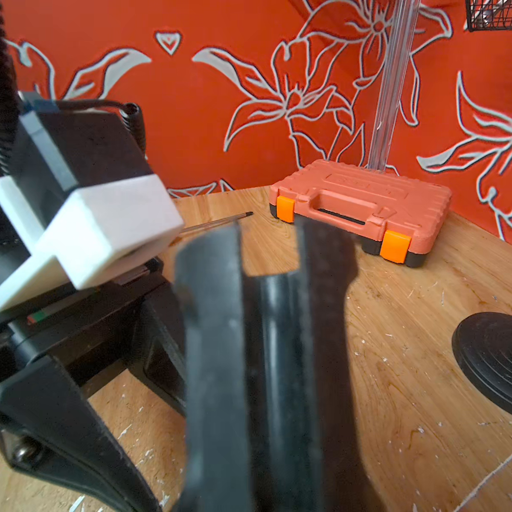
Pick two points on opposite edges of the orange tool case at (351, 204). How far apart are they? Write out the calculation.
Physical span: about 26.8 cm
Opposite edges: (276, 183), (439, 230)
Apparent span = sqrt((439 - 276)^2 + (230 - 183)^2) = 170 px
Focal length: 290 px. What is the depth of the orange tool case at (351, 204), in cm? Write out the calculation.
Distance from the camera = focal length * physical span / apparent span = 290 * 26.8 / 170 = 45.7 cm
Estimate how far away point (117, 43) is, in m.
0.488
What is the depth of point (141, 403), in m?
0.255
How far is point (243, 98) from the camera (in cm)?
59.7
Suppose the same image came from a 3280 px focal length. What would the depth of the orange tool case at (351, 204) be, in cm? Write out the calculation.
Distance from the camera = focal length * physical span / apparent span = 3280 * 26.8 / 170 = 517.1 cm
